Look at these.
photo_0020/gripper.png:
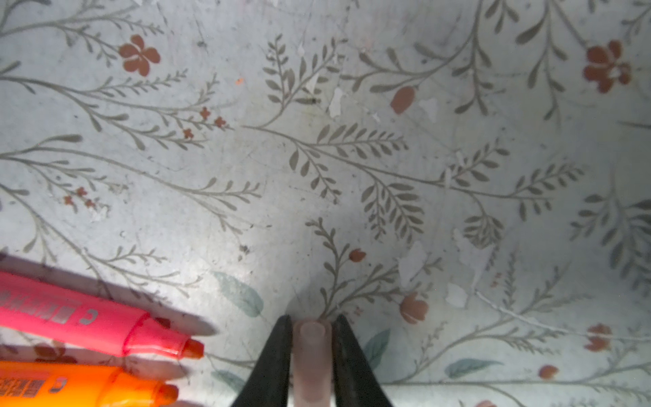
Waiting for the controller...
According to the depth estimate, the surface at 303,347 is 9.0 cm from the camera.
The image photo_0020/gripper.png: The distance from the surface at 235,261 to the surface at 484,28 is 12.9 cm.
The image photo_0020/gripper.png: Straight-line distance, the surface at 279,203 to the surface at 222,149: 3.0 cm.
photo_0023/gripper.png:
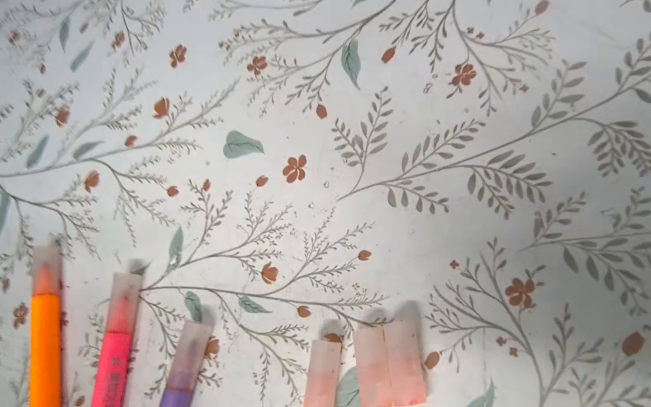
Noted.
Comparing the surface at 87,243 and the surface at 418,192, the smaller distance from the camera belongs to the surface at 418,192.
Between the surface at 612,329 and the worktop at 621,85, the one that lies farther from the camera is the worktop at 621,85.
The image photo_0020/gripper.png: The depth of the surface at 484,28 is 8.6 cm.
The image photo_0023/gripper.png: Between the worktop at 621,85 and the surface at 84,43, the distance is 40.0 cm.
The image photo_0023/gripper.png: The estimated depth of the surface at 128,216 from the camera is 29.6 cm.
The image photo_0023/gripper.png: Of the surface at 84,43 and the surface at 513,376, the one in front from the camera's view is the surface at 513,376.
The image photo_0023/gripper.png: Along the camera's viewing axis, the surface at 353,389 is 19.4 cm out.
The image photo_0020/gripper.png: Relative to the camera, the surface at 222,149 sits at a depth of 9.0 cm.
